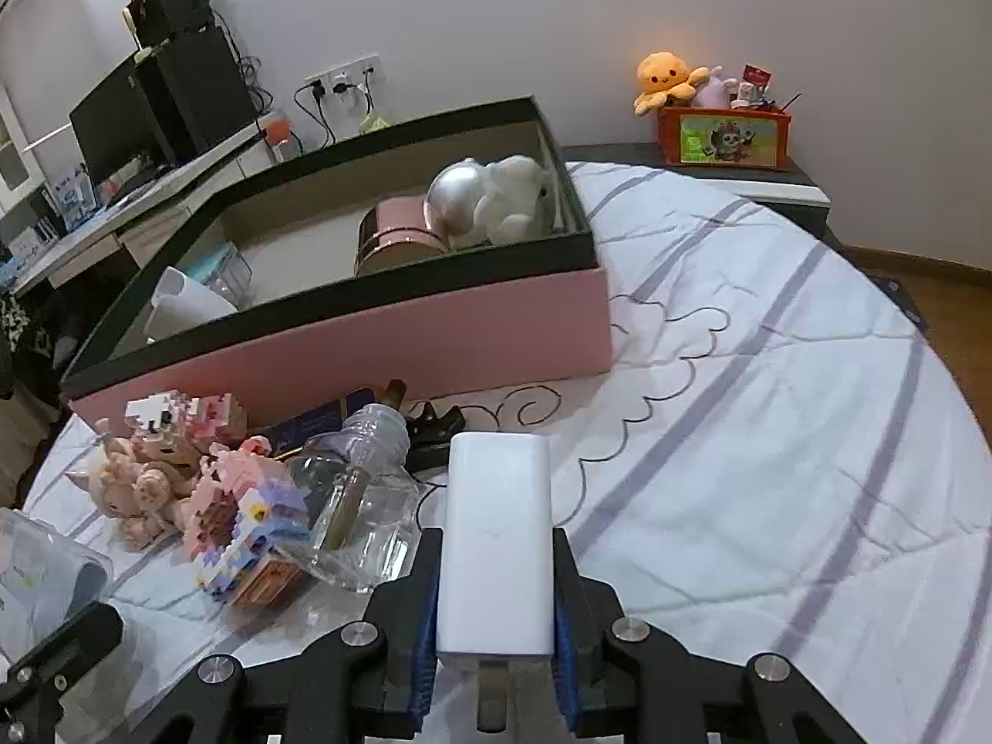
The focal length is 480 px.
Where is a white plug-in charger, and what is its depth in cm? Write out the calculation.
Location: (499, 505)
Edges: (439, 582), (552, 582)
Apparent size = 552 - 439 = 113 px
Real size ≈ 2.3 cm
Distance from the camera = focal length · real size / apparent size = 480 · 2.3 / 113 = 9.8 cm
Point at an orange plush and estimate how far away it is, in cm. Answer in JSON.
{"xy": [662, 77], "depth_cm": 83.2}
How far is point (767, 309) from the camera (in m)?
0.177
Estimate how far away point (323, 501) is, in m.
0.135
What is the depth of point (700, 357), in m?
0.170
